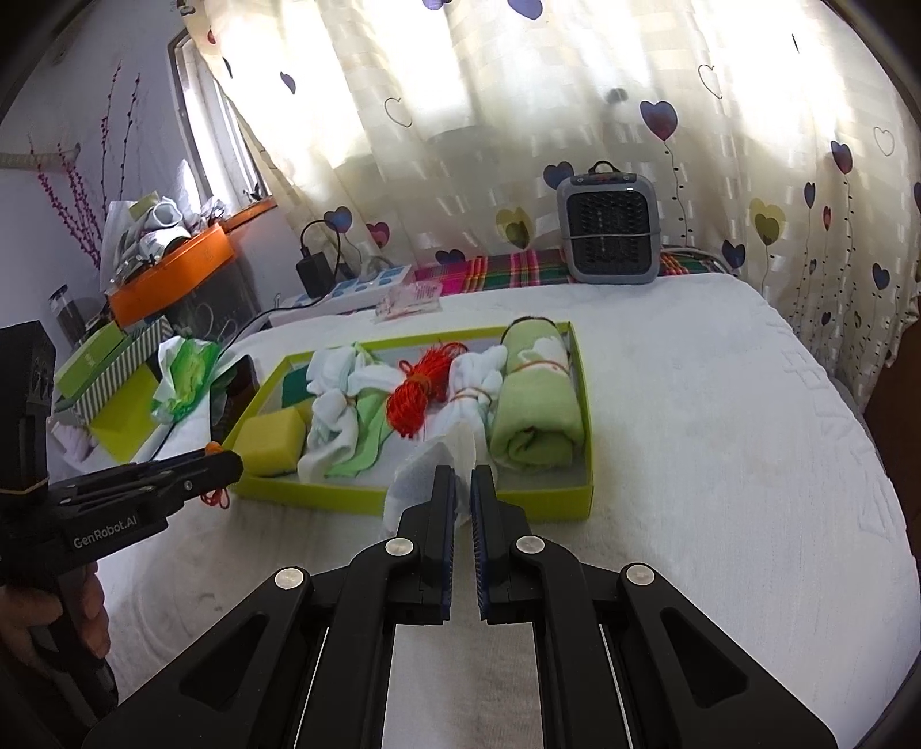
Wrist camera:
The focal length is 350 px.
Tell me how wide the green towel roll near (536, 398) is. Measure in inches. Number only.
1.8
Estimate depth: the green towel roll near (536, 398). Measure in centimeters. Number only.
19.1
